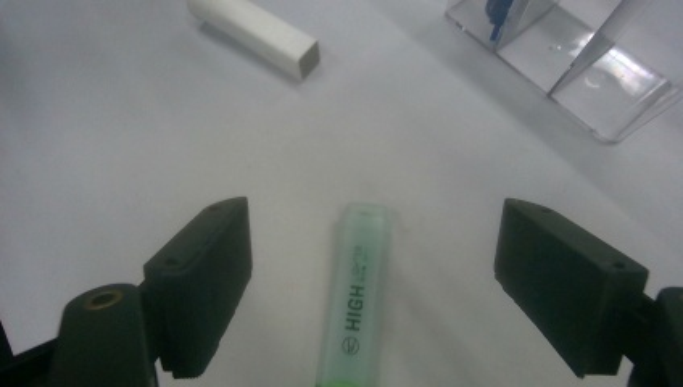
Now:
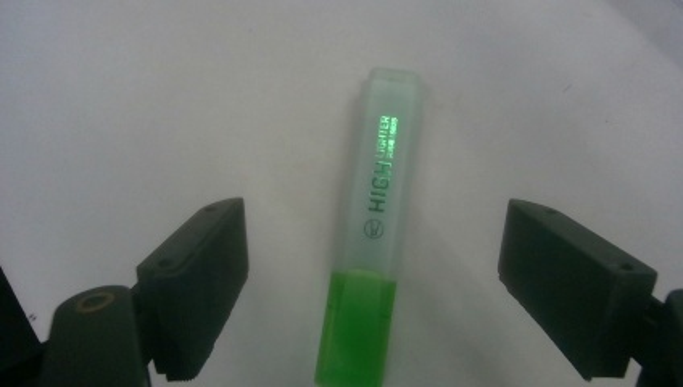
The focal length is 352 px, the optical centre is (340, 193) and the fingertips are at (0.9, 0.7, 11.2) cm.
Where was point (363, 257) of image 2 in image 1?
[342, 373]
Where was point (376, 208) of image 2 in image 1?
[352, 327]
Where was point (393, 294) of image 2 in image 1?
out of view
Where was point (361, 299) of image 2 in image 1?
out of view
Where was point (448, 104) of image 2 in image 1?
[414, 228]
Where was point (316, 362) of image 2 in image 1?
out of view
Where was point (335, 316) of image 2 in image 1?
out of view
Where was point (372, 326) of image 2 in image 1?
out of view
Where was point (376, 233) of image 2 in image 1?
[352, 349]
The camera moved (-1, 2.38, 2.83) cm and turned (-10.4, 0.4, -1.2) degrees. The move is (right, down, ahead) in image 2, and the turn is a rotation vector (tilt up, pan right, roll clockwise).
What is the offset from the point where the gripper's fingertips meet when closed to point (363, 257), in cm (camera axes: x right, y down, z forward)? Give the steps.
In image 1: (342, 373)
Lens distortion: small
Corrected for the turn = (342, 373) rotated by (10.4, -0.4, 1.2) degrees = (337, 298)
Shift in y = 298 - 257 = 41 px
Pixels from centre = 298 - 193 = 105 px
Depth = (focal length * move down - pixels from centre * move ahead) / shift = (352 * 2.38 - 105 * 2.83) / 41 = (837.76 - 297.15) / 41 = 540.61 / 41 = 13.2 cm
Right of the camera = (x - centre x) * depth / focal length = (363 - 340) * 13.2 / 352 = 0.9 cm
Down from the camera = (y - centre y) * depth / focal length = (257 - 193) * 13.2 / 352 = 2.4 cm
Offset = (right, down, depth) - fingertips = (0.9, 2.4, 13.2) - (0.9, 0.7, 11.2) = (0.0, 1.7, 2.0) cm
Between the fingers? no
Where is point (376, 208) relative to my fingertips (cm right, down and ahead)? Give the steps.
In image 1: (352, 327)
Lens distortion: small
Corrected for the turn = (352, 327) rotated by (10.4, -0.4, 1.2) degrees = (347, 258)
Shift in y = 258 - 208 = 50 px
Pixels from centre = 258 - 193 = 65 px
Depth = (focal length * move down - pixels from centre * move ahead) / shift = (352 * 2.38 - 65 * 2.83) / 50 = (837.76 - 183.95) / 50 = 653.81 / 50 = 13.1 cm
Right of the camera = (x - centre x) * depth / focal length = (376 - 340) * 13.1 / 352 = 1.3 cm
Down from the camera = (y - centre y) * depth / focal length = (208 - 193) * 13.1 / 352 = 0.6 cm
Offset = (right, down, depth) - fingertips = (1.3, 0.6, 13.1) - (0.9, 0.7, 11.2) = (0.4, -0.1, 1.9) cm
Between the fingers? no
